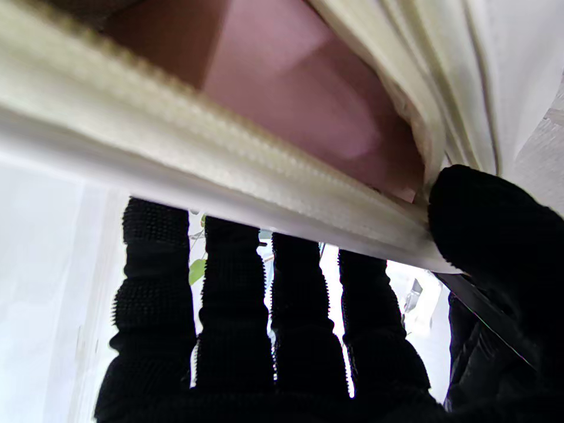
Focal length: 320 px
Question: Work out how far pixel x=26, y=331 is from pixel x=275, y=210. Report lengths in cm. Number only.
Answer: 56.2

Question: What's the range from the camera to pixel x=275, y=210 (cm)? Number only.
Answer: 7.2

Question: How far does the camera sit from pixel x=26, y=331 (cm)? Number only.
Answer: 46.0

